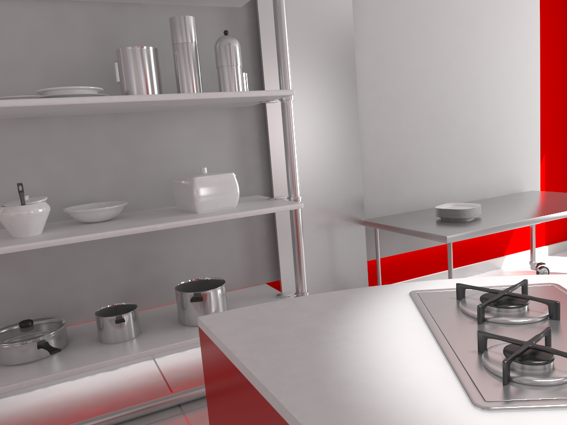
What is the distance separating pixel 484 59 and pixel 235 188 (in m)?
2.22

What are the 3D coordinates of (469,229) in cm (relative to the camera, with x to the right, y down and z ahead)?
(96, 9, 253)

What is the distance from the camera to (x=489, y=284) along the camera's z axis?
1.05m

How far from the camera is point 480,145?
11.5 ft

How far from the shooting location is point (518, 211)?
2919 millimetres

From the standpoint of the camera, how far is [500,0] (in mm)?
3439

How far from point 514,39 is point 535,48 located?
0.23 meters

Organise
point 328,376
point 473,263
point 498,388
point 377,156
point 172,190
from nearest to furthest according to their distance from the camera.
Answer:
point 498,388 → point 328,376 → point 172,190 → point 377,156 → point 473,263

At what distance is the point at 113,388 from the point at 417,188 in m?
2.21

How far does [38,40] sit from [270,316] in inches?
76.4

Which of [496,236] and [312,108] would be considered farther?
[496,236]

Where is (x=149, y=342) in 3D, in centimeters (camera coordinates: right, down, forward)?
(-57, 55, 209)

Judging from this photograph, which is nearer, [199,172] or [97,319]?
[97,319]

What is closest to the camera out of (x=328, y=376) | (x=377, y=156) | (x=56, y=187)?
(x=328, y=376)

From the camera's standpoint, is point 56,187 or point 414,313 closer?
point 414,313

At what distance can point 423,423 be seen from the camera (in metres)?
0.57

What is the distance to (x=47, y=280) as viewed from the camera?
234cm

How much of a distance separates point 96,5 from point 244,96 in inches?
35.5

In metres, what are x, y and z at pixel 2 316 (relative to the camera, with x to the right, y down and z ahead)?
(-1.30, 0.48, 2.28)

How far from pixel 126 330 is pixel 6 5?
59.9 inches

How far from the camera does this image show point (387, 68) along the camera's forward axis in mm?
3079

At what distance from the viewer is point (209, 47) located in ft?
8.44

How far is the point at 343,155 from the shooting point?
292cm
